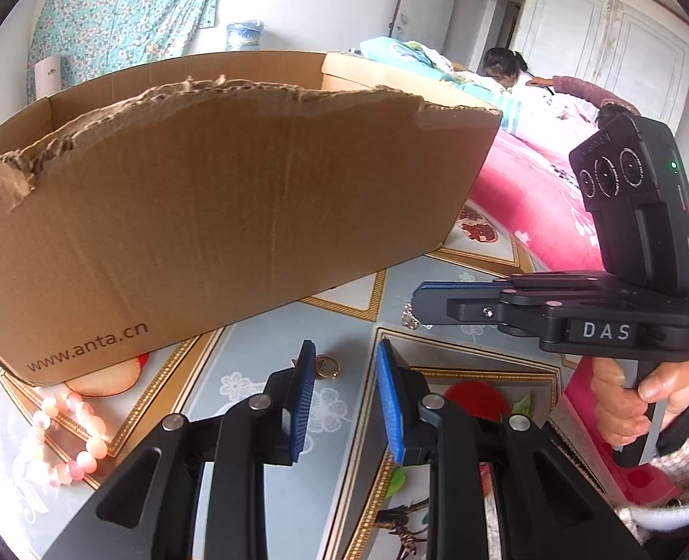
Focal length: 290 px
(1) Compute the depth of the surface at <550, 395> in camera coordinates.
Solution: Approximately 13.5 cm.
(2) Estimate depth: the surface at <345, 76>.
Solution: Approximately 23.1 cm.
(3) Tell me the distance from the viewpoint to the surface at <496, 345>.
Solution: Approximately 15.6 cm.
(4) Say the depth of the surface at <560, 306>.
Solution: Approximately 8.3 cm.
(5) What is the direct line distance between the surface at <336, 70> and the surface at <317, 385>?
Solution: Approximately 28.6 cm.
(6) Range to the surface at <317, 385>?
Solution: Approximately 12.4 cm.
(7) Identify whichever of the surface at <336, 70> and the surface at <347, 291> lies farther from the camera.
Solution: The surface at <336, 70>.
